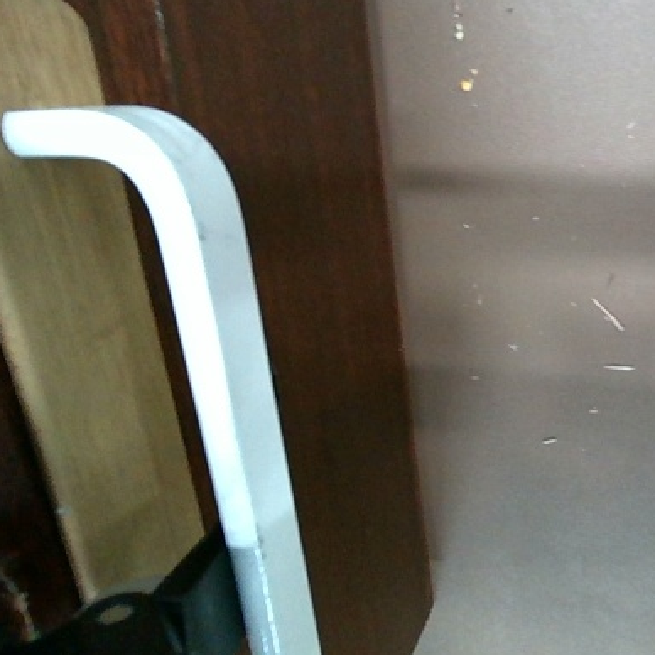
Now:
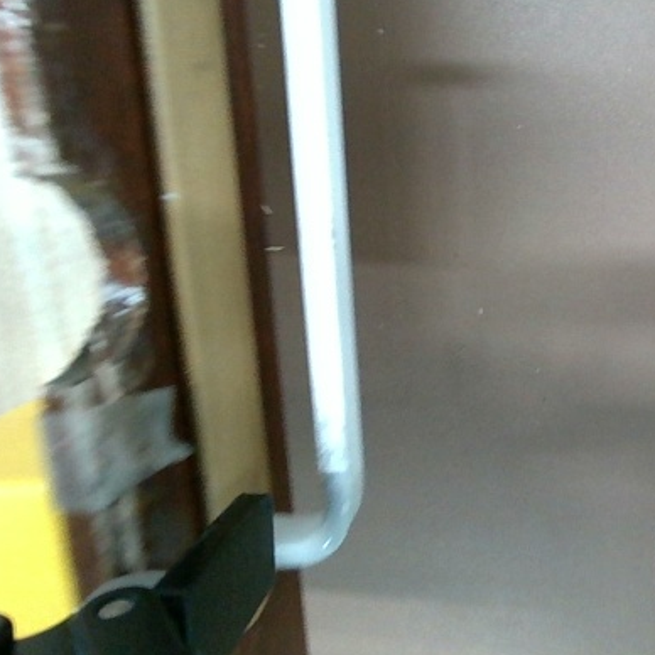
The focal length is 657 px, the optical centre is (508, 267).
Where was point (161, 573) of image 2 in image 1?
on the gripper
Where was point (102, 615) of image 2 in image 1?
on the gripper
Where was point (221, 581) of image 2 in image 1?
on the gripper
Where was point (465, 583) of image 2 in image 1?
out of view
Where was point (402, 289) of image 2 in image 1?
out of view
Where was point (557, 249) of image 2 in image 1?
out of view
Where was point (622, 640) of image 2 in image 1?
out of view
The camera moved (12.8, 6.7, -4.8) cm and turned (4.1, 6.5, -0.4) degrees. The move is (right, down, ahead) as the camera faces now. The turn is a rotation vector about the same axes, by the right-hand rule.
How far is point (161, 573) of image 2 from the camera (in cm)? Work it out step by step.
Same point in image 1: it moves with the camera, so can't triangulate
Depth by eye ~ 13.9 cm
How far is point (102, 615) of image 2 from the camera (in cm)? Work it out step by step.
Same point in image 1: it moves with the camera, so can't triangulate
Depth by eye ~ 10.2 cm
